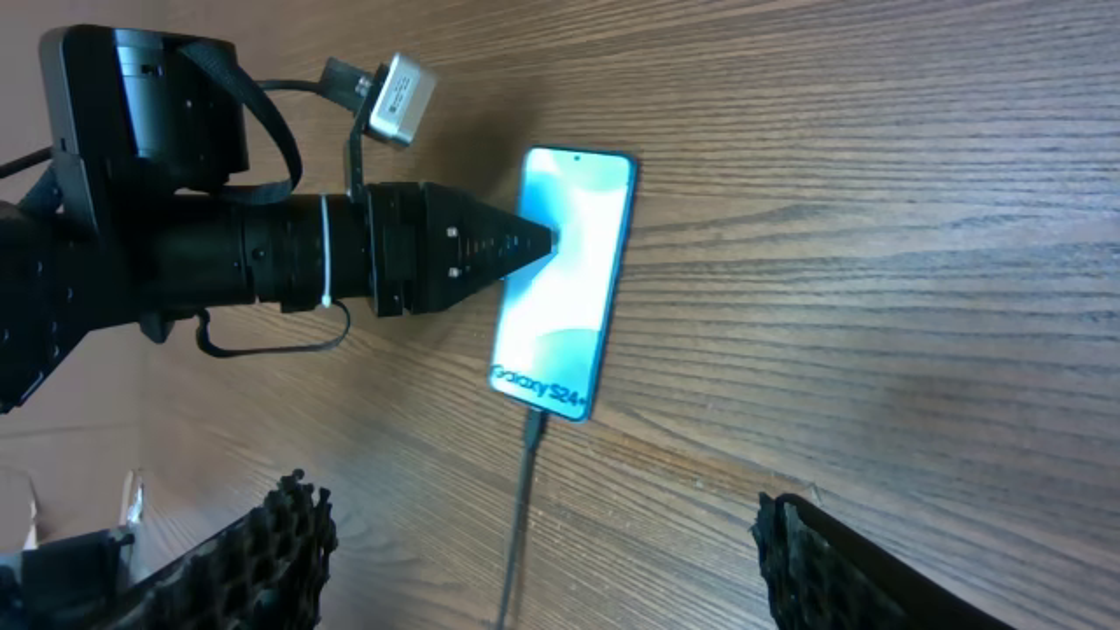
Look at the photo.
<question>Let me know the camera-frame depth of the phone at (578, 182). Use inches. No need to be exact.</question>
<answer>13 inches</answer>
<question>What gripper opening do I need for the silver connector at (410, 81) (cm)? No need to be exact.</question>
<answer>2 centimetres</answer>
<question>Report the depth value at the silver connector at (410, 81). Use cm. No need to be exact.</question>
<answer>28 centimetres</answer>
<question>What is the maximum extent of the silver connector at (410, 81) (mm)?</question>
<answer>40 millimetres</answer>
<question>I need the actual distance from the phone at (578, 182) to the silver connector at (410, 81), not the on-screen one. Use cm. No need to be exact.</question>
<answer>11 centimetres</answer>
